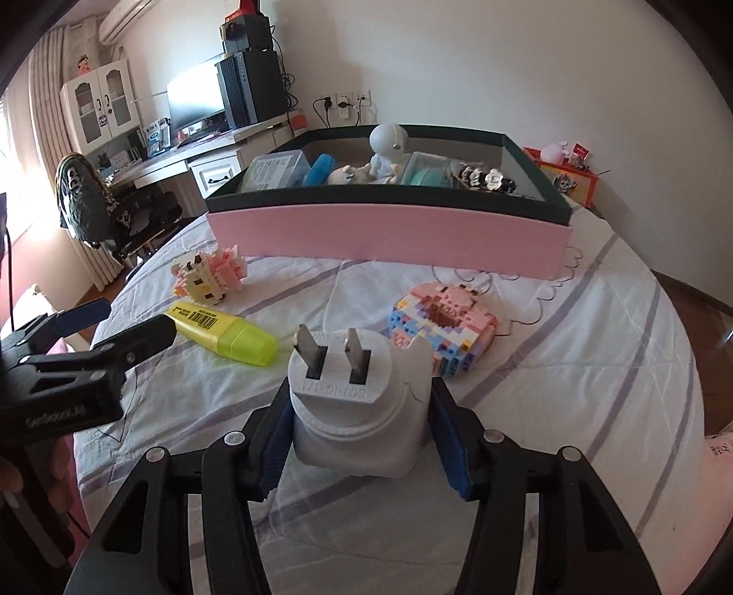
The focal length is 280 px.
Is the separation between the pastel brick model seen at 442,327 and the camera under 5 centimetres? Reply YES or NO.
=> NO
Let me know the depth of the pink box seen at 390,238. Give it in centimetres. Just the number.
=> 18.4
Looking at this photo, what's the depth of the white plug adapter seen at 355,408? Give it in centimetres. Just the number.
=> 8.1
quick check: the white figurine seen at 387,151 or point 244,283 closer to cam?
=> point 244,283
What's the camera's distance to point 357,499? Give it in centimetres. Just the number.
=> 9.6
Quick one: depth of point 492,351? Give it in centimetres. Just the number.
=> 13.8
